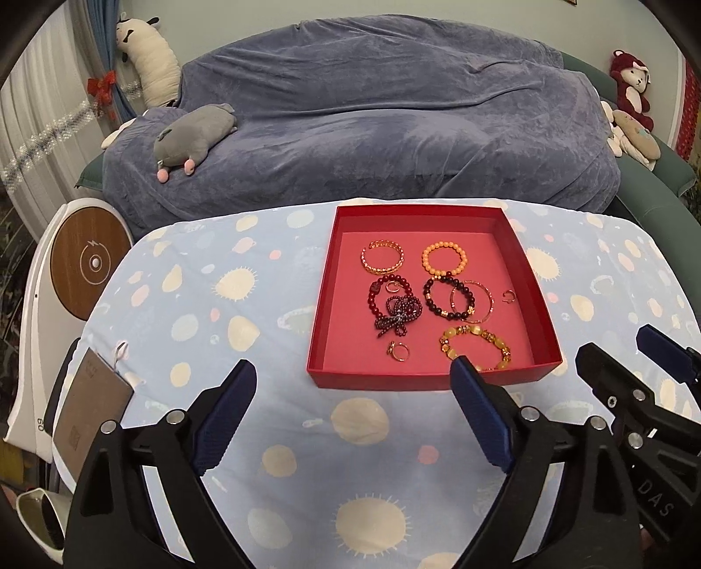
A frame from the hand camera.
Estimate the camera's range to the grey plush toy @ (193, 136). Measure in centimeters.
75.9 cm
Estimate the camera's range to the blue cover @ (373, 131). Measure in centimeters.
77.7 cm
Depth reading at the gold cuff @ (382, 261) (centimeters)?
35.2 cm
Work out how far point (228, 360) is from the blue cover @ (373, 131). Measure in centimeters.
79.6 cm
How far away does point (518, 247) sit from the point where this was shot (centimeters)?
28.8 cm
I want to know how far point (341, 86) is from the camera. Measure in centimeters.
91.6 cm
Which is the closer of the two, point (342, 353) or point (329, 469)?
point (329, 469)
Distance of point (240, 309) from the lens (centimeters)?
32.4 cm
